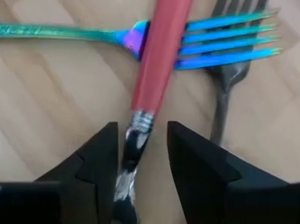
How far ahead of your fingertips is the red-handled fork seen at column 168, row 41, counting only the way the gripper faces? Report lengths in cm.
1.9 centimetres
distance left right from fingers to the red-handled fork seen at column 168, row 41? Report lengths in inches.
right: 0.4 inches
